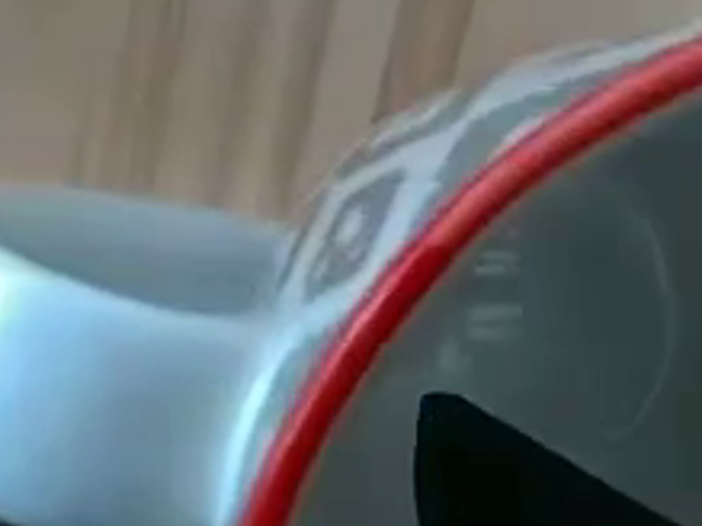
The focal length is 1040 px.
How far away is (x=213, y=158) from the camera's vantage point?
0.515ft

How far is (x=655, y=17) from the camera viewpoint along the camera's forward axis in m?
0.163

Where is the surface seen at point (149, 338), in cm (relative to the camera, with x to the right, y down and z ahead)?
(-1.3, 0.5, 6.4)

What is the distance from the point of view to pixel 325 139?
0.522ft

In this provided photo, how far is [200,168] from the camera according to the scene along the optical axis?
0.157 m

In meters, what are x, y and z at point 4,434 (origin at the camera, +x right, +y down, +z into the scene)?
(-0.022, 0.011, 0.064)

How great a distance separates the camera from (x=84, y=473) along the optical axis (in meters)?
0.064

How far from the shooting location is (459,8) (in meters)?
0.159

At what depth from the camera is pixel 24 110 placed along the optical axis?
151mm

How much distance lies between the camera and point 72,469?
6.4 cm

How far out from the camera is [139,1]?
151mm

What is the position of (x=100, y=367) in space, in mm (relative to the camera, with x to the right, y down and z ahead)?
(-16, 6, 63)
